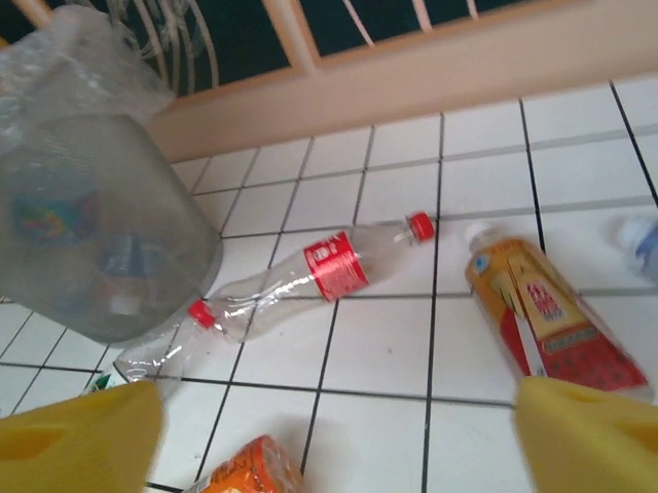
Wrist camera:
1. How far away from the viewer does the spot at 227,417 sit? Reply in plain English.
Looking through the camera, the spot at 227,417 is about 0.387 metres away.
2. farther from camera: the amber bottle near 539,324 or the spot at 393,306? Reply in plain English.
Of the amber bottle near 539,324 and the spot at 393,306, the camera is farther from the spot at 393,306.
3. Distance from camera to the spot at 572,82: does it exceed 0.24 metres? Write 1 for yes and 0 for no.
1
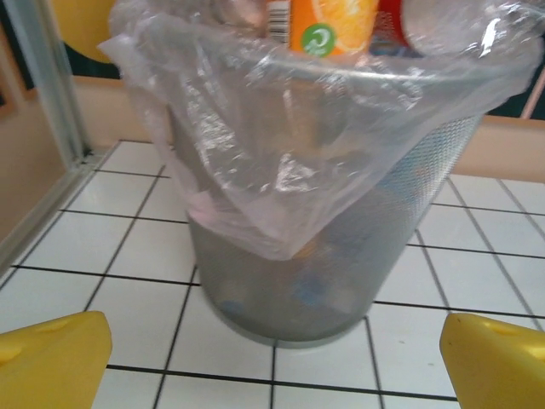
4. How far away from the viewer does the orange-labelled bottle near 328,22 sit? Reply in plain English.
Looking through the camera, the orange-labelled bottle near 328,22 is about 0.160 metres away.
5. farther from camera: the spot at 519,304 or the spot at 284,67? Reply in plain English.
Of the spot at 519,304 and the spot at 284,67, the camera is farther from the spot at 519,304.
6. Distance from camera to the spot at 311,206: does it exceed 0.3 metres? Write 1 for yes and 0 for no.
0
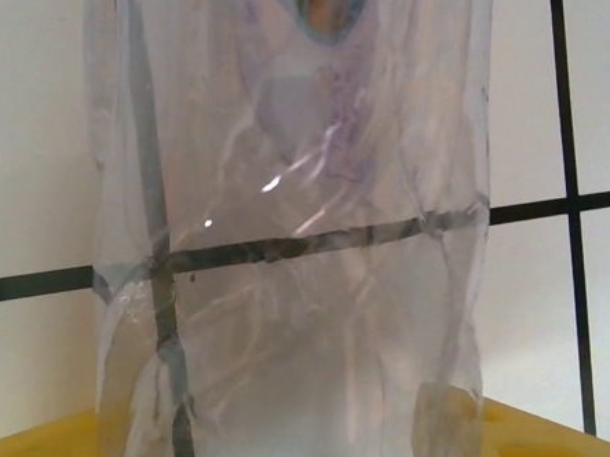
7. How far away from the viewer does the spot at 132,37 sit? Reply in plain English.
Looking through the camera, the spot at 132,37 is about 0.095 metres away.
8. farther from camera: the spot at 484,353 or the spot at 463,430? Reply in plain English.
Of the spot at 484,353 and the spot at 463,430, the camera is farther from the spot at 484,353.
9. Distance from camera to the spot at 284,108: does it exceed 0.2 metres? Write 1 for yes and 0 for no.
0
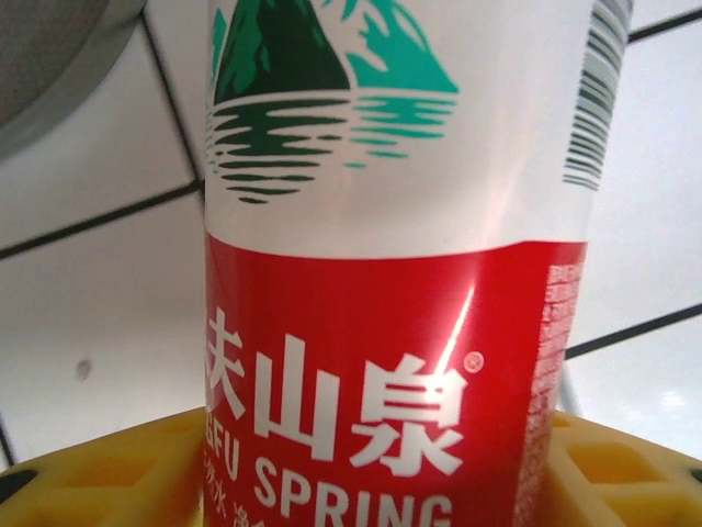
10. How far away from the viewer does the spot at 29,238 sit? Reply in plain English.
Looking through the camera, the spot at 29,238 is about 0.155 metres away.
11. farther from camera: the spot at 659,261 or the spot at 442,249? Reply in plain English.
Of the spot at 659,261 and the spot at 442,249, the camera is farther from the spot at 659,261.
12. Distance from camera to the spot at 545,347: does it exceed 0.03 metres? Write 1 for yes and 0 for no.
1
